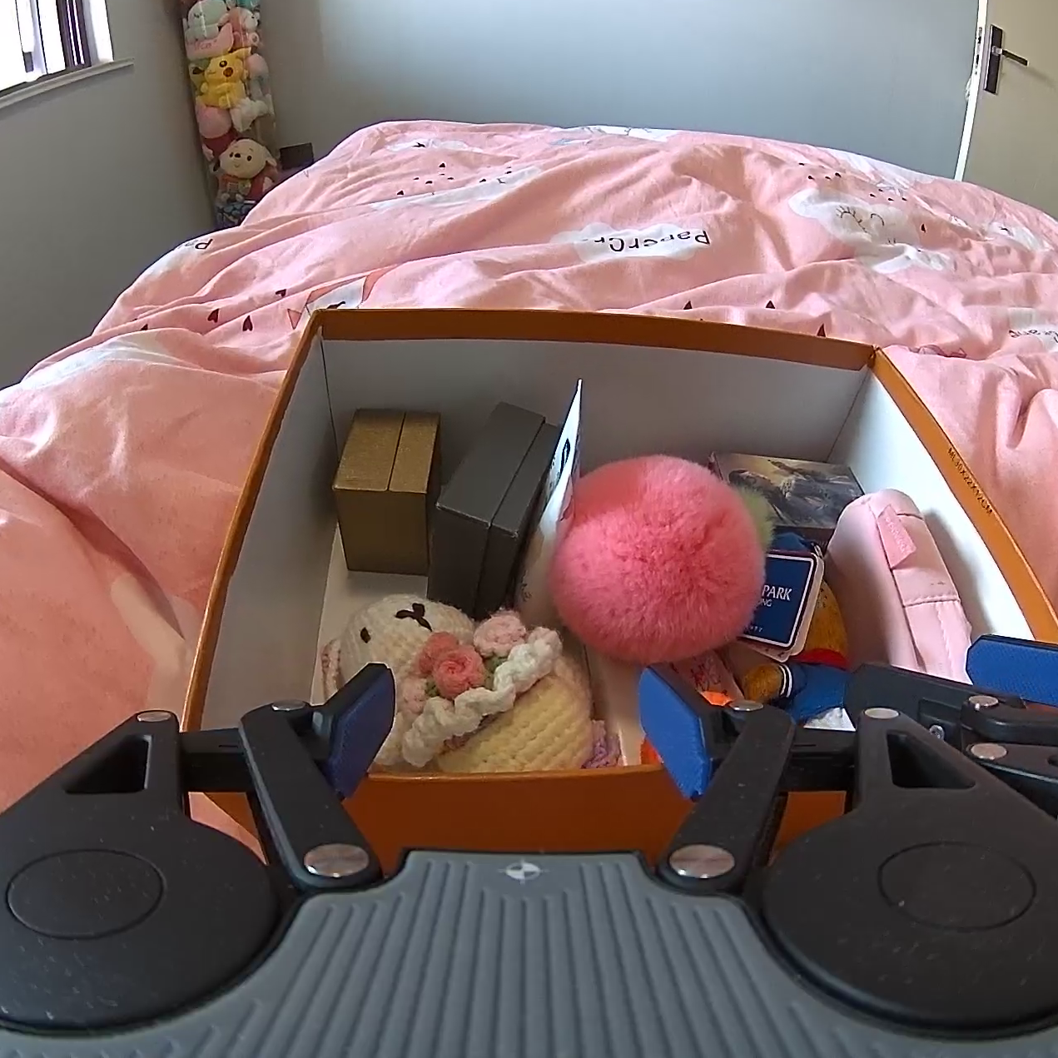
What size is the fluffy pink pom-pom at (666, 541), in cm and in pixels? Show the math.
Real span ≈ 7.6 cm
Endpoints: (630, 661), (691, 462)
Span in pixels = √((691 - 630)² + (661 - 462)²) = 208 px
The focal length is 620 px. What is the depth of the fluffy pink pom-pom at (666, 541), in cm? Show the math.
Depth = focal length × real span / span in pixels = 620 × 7.6 / 208 = 22.7 cm
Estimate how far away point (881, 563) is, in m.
0.230
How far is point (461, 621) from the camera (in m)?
0.223
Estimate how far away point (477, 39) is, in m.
1.503
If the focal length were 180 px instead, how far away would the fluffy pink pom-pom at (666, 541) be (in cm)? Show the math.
Depth = focal length × real span / span in pixels = 180 × 7.6 / 208 = 6.6 cm
